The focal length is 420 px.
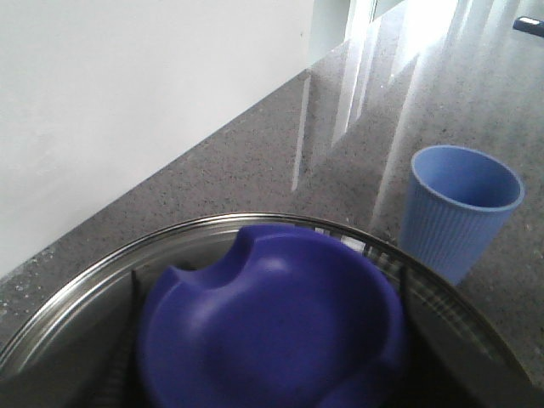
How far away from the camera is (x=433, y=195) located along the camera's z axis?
0.991 ft

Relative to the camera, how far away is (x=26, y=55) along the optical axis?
1.011 feet

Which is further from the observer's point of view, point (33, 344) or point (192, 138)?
point (192, 138)

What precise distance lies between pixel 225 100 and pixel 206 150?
7.8 cm

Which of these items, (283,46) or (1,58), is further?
(283,46)

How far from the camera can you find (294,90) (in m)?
0.662

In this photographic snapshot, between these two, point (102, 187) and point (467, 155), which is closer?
point (467, 155)

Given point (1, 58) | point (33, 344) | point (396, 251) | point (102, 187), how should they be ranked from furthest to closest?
1. point (102, 187)
2. point (1, 58)
3. point (396, 251)
4. point (33, 344)

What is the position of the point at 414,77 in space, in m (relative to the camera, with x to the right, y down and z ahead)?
(0.251, -0.190, 0.743)

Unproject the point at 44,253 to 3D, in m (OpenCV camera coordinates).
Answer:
(-0.199, 0.060, 0.367)

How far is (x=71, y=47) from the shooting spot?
13.18 inches

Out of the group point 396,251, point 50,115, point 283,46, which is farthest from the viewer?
point 283,46

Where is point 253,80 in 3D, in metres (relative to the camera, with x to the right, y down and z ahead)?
(-0.026, -0.146, 0.580)

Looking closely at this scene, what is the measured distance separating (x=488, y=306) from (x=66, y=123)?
1.279 ft

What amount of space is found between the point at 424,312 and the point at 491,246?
1.237 ft

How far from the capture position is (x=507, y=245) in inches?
16.47

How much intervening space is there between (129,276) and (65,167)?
25.0 centimetres

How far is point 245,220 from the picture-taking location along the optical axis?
7.75 inches

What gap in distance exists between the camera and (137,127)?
0.427 meters

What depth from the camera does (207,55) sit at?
1.553ft

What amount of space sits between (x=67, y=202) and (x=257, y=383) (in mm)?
367

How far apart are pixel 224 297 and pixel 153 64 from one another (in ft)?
1.194

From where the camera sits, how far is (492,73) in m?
0.776
